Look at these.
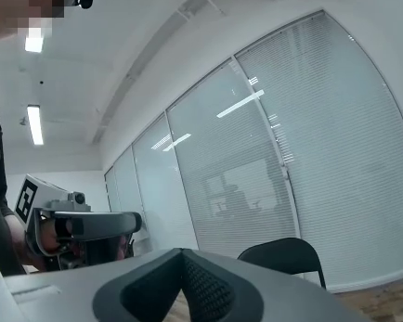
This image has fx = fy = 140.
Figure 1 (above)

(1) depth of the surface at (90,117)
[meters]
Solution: 2.92
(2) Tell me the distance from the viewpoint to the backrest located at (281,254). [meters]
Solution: 0.57
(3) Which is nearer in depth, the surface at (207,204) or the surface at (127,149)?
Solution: surface at (207,204)
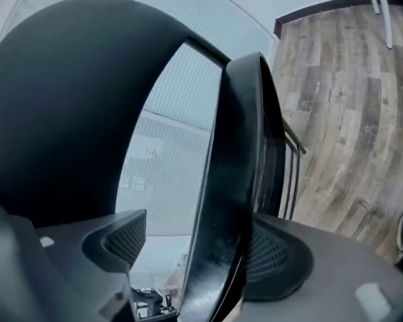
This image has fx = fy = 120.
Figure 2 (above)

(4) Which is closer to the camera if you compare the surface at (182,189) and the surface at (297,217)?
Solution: surface at (297,217)
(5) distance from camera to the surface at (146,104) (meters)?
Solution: 0.61
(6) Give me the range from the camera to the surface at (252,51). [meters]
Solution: 0.70
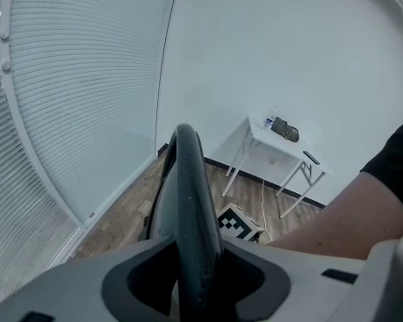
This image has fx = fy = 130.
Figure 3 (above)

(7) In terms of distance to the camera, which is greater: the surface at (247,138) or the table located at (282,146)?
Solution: surface at (247,138)
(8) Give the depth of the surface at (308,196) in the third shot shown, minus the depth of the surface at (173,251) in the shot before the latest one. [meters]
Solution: 0.31
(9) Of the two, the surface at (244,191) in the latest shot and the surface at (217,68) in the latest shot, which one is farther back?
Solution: surface at (244,191) in the latest shot
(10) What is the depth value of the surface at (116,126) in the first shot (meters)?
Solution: 3.06
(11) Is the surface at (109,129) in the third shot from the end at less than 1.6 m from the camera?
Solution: No
